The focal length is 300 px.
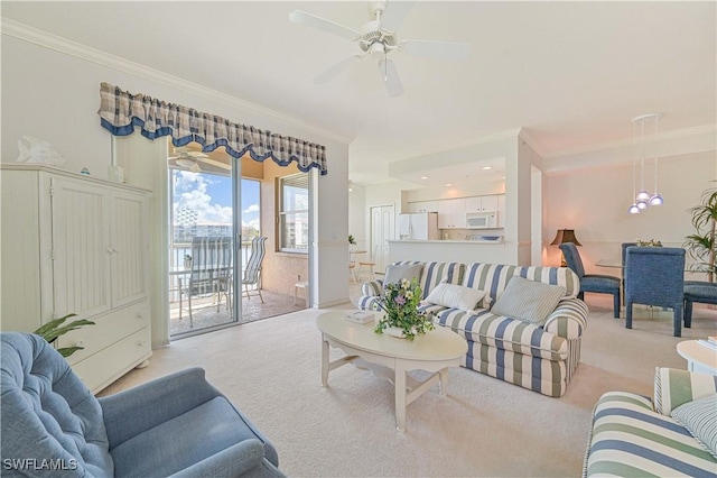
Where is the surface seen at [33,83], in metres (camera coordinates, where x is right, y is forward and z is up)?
(-2.61, 2.40, 1.24)

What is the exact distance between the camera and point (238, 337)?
3443mm

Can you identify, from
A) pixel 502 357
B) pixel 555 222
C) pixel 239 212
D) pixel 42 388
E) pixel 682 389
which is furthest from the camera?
pixel 555 222

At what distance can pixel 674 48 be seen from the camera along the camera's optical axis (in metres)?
2.51

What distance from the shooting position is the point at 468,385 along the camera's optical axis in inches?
91.7

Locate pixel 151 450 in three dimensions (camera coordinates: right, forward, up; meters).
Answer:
(-0.77, 1.12, -0.79)

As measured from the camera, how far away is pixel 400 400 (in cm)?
180

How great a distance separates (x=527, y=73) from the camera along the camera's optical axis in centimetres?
292

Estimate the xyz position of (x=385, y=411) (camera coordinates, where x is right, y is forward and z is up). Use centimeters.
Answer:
(18, 200, -114)

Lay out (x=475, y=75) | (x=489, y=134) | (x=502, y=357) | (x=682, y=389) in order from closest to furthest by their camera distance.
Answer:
(x=682, y=389) → (x=502, y=357) → (x=475, y=75) → (x=489, y=134)

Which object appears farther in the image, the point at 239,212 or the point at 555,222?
the point at 555,222

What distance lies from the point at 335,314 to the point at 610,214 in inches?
235

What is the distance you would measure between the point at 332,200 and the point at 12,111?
11.2 ft

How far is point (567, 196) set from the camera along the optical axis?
618cm

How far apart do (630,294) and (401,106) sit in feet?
11.9

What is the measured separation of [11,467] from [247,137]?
3.53 metres

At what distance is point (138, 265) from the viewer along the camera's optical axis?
8.71 feet

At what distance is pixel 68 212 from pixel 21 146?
578 millimetres

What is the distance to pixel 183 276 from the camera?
3.55 meters

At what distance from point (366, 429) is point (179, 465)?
1.09 metres

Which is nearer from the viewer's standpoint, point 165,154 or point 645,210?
point 165,154

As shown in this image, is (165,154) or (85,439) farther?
(165,154)

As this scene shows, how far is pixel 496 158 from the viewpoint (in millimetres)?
4789
